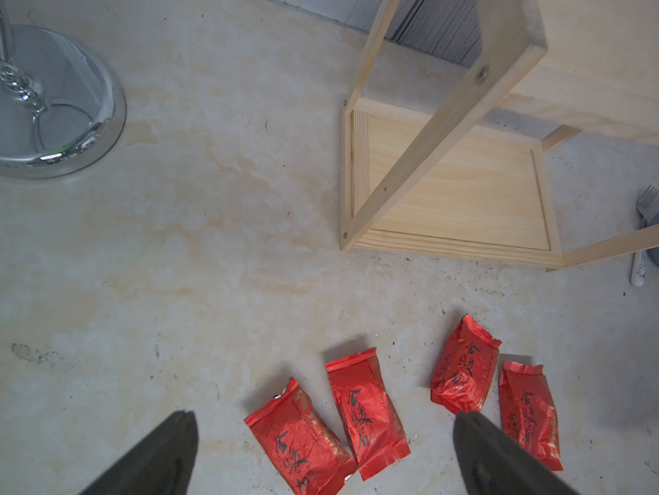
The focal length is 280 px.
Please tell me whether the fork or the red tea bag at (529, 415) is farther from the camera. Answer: the fork
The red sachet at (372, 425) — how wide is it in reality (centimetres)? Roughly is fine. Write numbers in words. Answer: five centimetres
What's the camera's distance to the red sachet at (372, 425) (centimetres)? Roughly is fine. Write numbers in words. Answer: twenty-six centimetres
